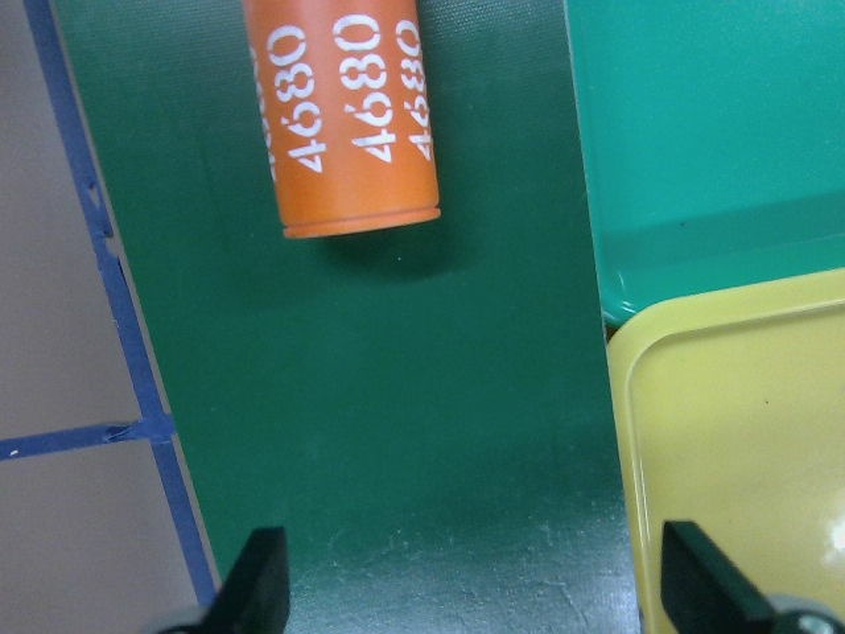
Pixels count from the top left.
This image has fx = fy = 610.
### To reach the yellow tray located at <729, 377>, how far do I go left or right, up or down, forward or back, in m?
Right: 0.128 meters, up: 0.016 meters and forward: 0.126 meters.

### Robot, how far up or down in your own frame do you need to shift to line up with the orange plastic cylinder located at <338, 62>, in m?
Up: 0.119 meters.

### The orange plastic cylinder located at <338, 62>, left or right of the fingertips, and how much, in m?
Left: 0.033 meters.

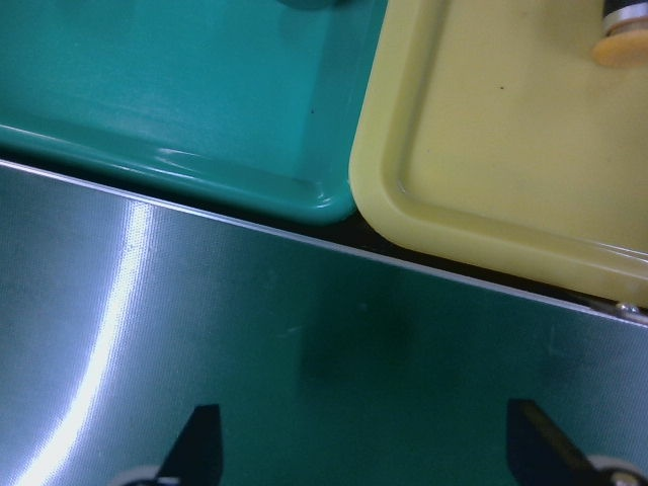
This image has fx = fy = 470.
### To reach the yellow tray located at <500, 154>, how far do I go left or right, up or down, forward or back, in m?
Right: 0.075 meters, up: 0.093 meters and forward: 0.085 meters.

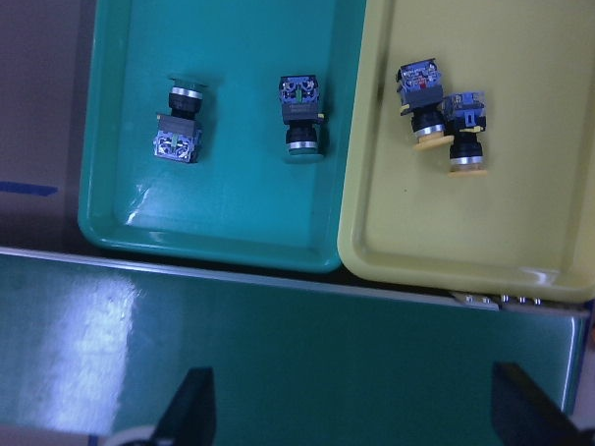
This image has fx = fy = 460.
### To reach the yellow tray located at <531, 229>, how far do I go left or right, up or down, forward or back, in m?
Right: 0.199 meters, up: 0.007 meters and forward: 0.293 meters.

